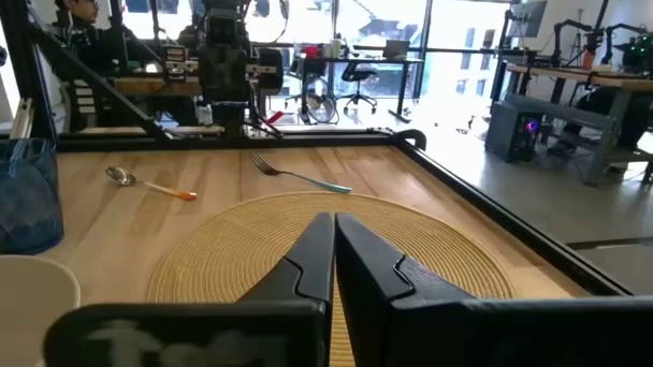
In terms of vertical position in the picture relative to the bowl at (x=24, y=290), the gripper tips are further up.
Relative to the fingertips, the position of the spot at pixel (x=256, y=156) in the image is higher.
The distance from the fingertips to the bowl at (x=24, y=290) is 301 mm.
